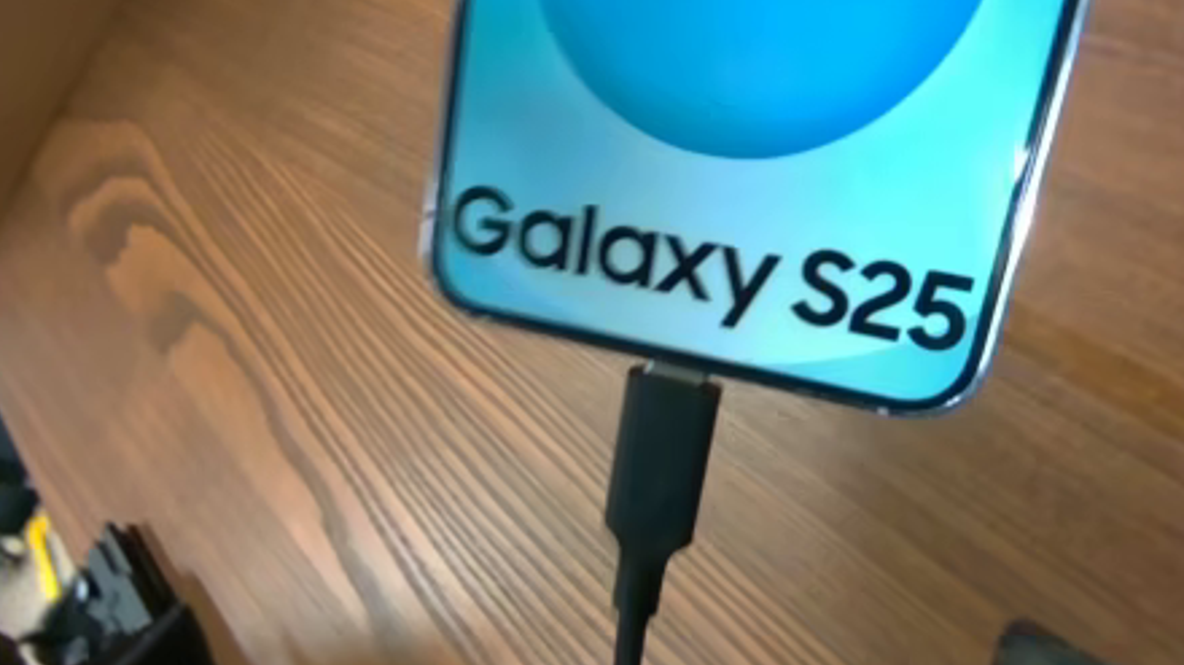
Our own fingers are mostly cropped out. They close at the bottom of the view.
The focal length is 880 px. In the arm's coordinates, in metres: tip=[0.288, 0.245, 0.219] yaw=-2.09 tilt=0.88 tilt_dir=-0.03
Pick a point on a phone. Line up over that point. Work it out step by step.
Phone: at (770, 33)
Spot straight below the gripper: (945, 645)
Offset right in the picture: about 0.027 m, after correcting for the viewing angle (in raw pixels, the point is left of the landing spot)
Offset up in the picture: about 0.065 m
Picture right, in the arm's axes = (cos(yaw), sin(yaw)) = (cos(-2.09), sin(-2.09)) = (-0.496, -0.868)
Picture up, in the arm's axes = (-sin(yaw), cos(yaw)) = (0.868, -0.496)
Move = offset right * picture right + offset up * picture up = 0.027 * (-0.496, -0.868) + 0.065 * (0.868, -0.496) = (0.043, -0.056) m
Target = tip + move = (0.288, 0.245) + (0.043, -0.056) = (0.331, 0.189) m
Length of the move = sqrt(0.043^2 + (-0.056)^2) = 0.071 m
Lined up to begin with (within 0.02 m)? 0.071 >= 0.02, so no
